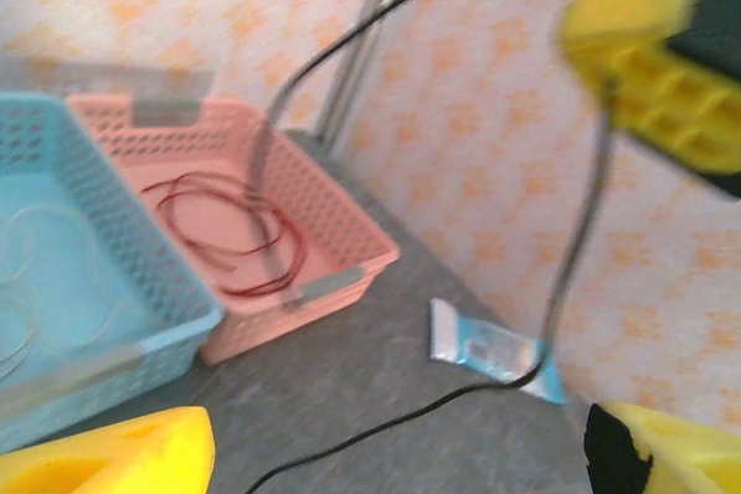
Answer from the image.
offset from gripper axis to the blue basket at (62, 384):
7 in to the left and 4 in down
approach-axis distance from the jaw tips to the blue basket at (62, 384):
5 in
